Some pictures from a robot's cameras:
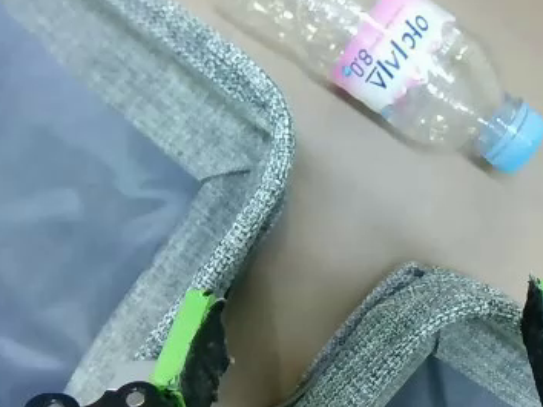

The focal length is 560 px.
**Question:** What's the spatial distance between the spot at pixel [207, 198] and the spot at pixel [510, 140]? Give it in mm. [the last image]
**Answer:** 138 millimetres

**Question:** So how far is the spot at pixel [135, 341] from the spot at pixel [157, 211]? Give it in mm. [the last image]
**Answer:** 61 millimetres

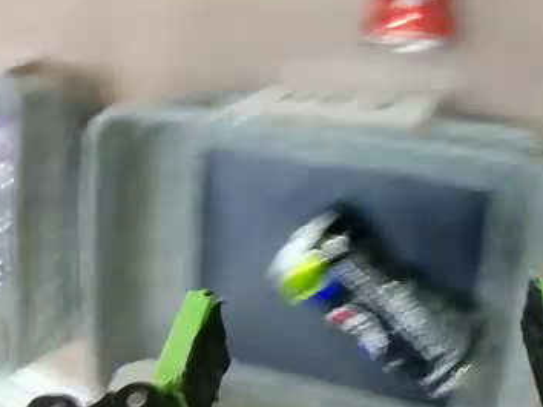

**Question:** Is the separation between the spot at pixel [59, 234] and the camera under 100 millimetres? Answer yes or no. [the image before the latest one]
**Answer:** No

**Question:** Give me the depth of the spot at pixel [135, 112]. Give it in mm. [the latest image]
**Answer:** 312 millimetres

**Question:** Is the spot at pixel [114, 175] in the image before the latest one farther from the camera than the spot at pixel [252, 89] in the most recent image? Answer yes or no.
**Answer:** No

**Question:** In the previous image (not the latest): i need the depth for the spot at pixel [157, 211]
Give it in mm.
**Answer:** 255 millimetres

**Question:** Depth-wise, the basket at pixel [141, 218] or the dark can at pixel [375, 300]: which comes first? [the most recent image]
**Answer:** The dark can

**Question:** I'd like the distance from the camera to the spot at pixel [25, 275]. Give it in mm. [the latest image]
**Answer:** 367 millimetres

